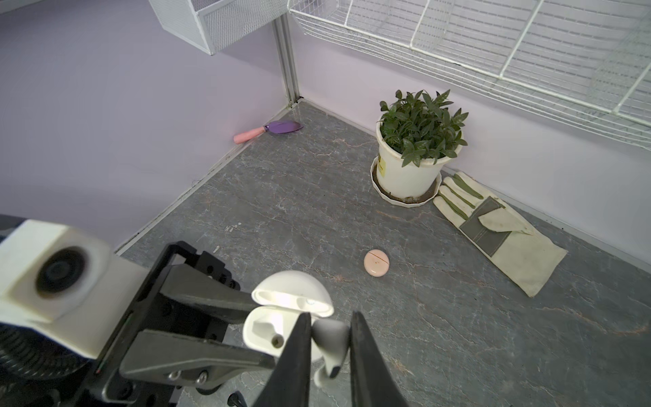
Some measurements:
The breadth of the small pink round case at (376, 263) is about 5.0 cm.
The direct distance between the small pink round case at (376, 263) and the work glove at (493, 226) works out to 26.4 cm.
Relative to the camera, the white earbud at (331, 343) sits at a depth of 8.4 cm.
